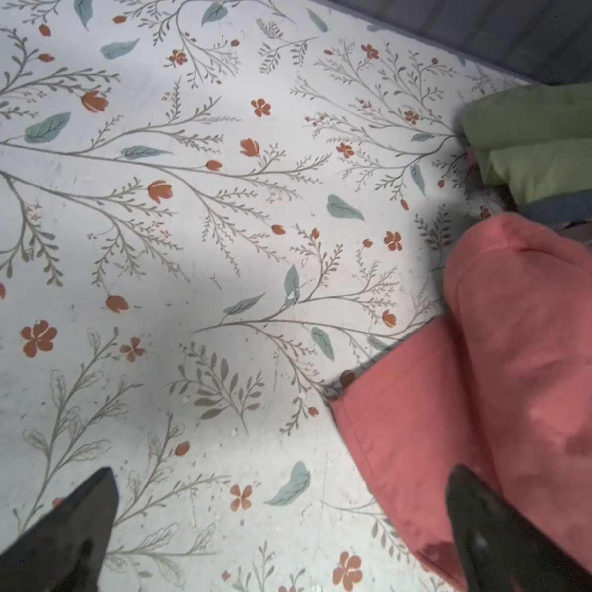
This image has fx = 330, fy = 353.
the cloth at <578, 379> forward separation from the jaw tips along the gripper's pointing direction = 76 mm.
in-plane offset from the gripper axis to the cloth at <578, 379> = 160 mm to the right / 28 mm down.
